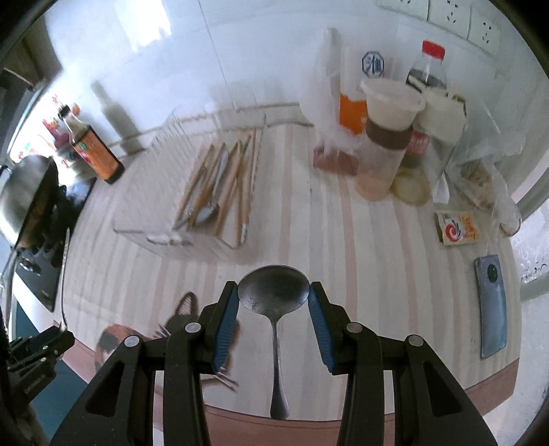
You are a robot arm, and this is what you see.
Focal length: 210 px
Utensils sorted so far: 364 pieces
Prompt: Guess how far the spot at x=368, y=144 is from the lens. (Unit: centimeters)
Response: 21.7 centimeters

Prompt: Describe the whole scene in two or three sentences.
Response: The camera looks down on a light, wood-patterned surface with a white basket of utensils near the back and a group of containers and plastic bags to its right. A metal utensil with a round head lies in front, between the two dark gripper fingers. More dark utensils lie to the left, and a small packet and a blue-grey rectangular item are on the right.

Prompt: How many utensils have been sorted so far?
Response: So far, 364 pieces have been sorted.

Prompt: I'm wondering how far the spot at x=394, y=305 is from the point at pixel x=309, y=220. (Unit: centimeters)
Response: 16.1 centimeters

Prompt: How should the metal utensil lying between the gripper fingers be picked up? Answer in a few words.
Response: Grip it by its handle.

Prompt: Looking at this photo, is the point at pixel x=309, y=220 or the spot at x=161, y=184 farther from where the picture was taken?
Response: The spot at x=161, y=184

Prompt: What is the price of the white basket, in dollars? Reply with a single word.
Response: Unknown

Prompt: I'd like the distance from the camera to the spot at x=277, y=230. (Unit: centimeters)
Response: 28.4 centimeters

